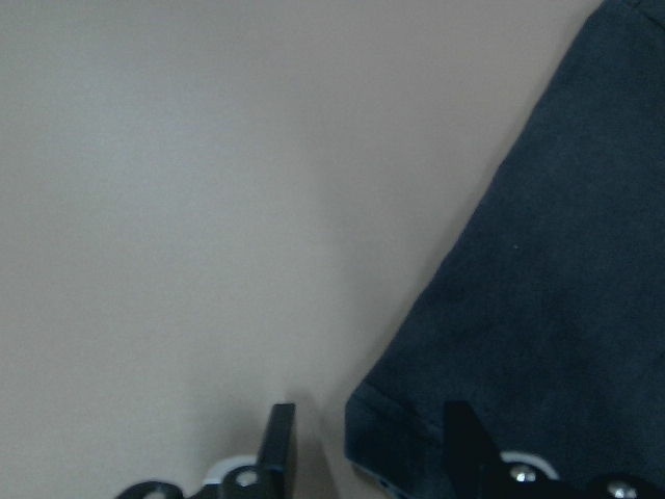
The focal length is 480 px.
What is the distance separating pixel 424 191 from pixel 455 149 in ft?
0.092

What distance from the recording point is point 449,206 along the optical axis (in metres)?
0.200

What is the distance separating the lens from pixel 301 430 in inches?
6.42

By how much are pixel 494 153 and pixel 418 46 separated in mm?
69

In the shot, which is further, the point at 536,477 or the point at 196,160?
the point at 196,160

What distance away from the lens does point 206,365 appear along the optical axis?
166 mm

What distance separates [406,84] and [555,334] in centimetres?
12.8

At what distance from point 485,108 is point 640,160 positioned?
0.238 ft

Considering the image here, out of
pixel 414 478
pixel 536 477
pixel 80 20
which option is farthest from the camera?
pixel 80 20

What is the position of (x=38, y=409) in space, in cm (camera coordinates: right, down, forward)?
(-9.8, 5.2, 16.0)

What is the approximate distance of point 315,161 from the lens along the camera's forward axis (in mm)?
206

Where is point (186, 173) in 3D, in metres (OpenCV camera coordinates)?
(-0.061, -0.033, 0.200)

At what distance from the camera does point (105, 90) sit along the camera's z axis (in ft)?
0.705

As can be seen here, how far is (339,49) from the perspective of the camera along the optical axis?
0.233m

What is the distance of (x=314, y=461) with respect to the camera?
0.526ft

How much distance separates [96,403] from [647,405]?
0.634ft

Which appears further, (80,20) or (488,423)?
(80,20)

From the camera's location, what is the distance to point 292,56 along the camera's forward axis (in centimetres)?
22.9

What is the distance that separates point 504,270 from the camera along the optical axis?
0.193 metres

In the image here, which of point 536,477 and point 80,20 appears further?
point 80,20

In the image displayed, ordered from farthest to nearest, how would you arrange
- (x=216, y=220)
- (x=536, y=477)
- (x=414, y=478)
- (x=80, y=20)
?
(x=80, y=20) > (x=216, y=220) > (x=414, y=478) > (x=536, y=477)

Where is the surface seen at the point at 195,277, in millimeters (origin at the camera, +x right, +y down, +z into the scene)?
(-51, 9, 180)

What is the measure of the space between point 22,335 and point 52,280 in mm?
22
